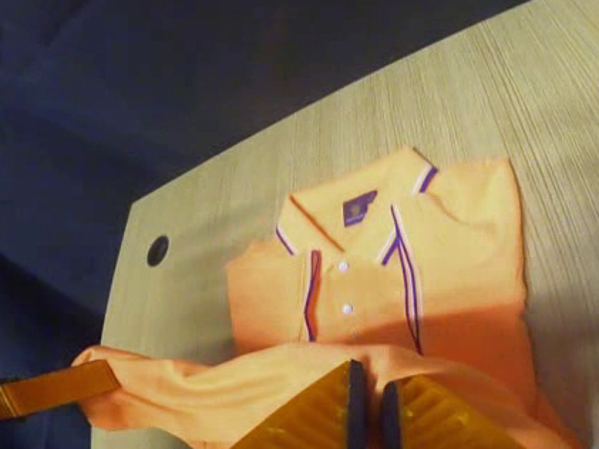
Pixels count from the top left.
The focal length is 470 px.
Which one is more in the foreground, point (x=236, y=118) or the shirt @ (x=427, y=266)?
shirt @ (x=427, y=266)
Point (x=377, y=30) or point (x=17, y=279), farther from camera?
point (x=17, y=279)
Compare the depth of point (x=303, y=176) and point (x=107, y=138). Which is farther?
point (x=107, y=138)
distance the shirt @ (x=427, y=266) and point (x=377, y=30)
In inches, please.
11.4
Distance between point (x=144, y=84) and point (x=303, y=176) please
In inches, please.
9.5
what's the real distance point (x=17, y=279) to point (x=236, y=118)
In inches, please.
25.8
